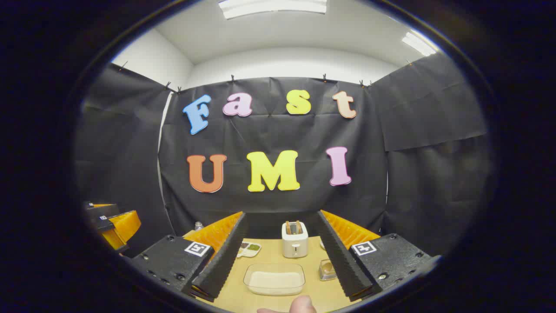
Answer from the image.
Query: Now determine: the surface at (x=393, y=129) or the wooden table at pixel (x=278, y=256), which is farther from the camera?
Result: My answer is the surface at (x=393, y=129).
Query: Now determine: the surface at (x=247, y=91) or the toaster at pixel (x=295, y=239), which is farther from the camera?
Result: My answer is the surface at (x=247, y=91).
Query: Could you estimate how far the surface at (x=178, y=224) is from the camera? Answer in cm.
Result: It's roughly 81.0 cm from the lens.
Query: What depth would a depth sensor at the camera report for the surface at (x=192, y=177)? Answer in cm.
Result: Depth: 88.9 cm.
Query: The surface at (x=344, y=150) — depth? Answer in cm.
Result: The camera is 99.1 cm from the surface at (x=344, y=150).
